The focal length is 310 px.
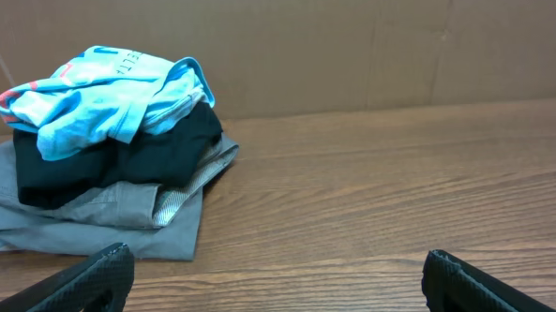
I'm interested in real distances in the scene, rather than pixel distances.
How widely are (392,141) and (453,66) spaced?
0.251 meters

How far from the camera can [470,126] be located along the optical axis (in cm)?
54.2

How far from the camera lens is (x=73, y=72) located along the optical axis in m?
0.363

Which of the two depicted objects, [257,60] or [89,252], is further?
[257,60]

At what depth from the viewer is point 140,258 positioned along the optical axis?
308 mm

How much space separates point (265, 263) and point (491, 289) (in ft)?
0.837

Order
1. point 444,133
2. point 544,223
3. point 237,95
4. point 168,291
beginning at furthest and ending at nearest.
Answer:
point 237,95, point 444,133, point 544,223, point 168,291

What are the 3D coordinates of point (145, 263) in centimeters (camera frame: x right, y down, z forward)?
(-13.4, 10.9, 30.9)

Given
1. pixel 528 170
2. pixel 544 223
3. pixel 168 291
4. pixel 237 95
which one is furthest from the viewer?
pixel 237 95

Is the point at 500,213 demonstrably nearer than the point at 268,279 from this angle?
No

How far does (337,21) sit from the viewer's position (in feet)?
1.783

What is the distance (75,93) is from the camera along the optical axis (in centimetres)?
32.0

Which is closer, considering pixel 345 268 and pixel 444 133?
pixel 345 268

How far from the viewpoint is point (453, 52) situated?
1.956 feet

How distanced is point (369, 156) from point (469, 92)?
1.134 ft

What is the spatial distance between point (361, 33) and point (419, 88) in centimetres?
17.9

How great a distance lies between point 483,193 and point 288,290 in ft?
0.924

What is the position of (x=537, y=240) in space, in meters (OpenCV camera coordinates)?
(0.270, 0.088, 0.313)

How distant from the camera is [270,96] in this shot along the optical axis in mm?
604

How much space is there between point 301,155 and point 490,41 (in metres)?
0.458

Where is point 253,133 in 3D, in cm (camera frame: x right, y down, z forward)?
(-4.4, -4.1, 55.4)

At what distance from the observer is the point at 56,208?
0.968ft

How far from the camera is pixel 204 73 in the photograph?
56.9 cm
